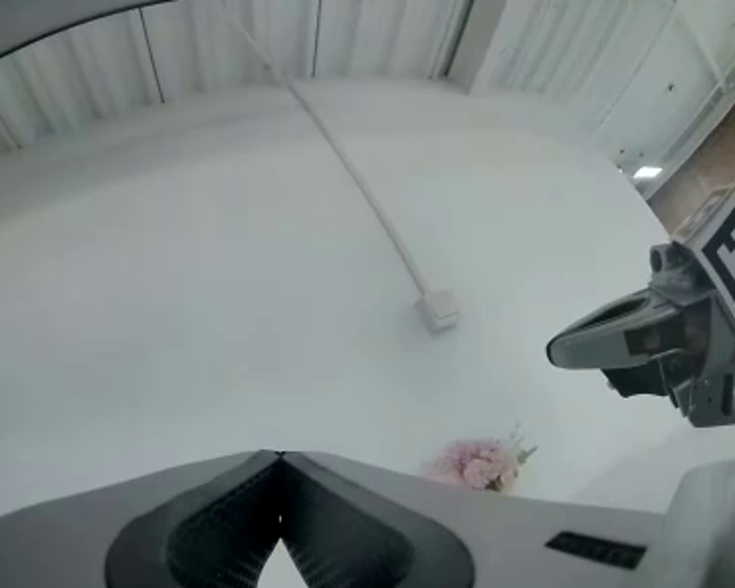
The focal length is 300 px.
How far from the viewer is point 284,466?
0.304 feet

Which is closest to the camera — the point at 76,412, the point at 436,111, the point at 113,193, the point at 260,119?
the point at 76,412

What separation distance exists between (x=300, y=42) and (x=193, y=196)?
3.116ft

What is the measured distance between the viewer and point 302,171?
0.927 m

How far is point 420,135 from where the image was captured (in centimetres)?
119.7

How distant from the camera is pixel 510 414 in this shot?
724 millimetres

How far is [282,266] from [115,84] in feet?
3.759

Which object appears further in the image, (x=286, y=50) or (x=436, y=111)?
(x=436, y=111)

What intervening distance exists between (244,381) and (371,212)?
608mm

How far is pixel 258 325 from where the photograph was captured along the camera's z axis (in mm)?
652

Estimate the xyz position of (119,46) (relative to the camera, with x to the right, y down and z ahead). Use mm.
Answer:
(-880, -1010, 701)

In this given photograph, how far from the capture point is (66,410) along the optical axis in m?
0.421

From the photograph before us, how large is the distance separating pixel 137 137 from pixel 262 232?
73.2cm

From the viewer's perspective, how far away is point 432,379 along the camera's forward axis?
71.2cm

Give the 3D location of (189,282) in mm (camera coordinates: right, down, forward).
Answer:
(-437, -32, 651)

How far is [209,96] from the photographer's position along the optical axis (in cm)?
106.0

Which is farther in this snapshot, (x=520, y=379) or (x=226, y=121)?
(x=226, y=121)

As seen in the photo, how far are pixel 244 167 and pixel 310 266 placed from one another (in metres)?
0.442

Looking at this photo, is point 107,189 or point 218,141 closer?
point 107,189

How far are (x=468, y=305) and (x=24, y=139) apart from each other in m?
1.922

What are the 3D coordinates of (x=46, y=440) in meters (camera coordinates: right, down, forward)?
(-0.687, 0.342, 0.374)

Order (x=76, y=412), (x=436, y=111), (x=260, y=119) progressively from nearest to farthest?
(x=76, y=412)
(x=260, y=119)
(x=436, y=111)

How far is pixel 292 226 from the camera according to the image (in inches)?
31.90
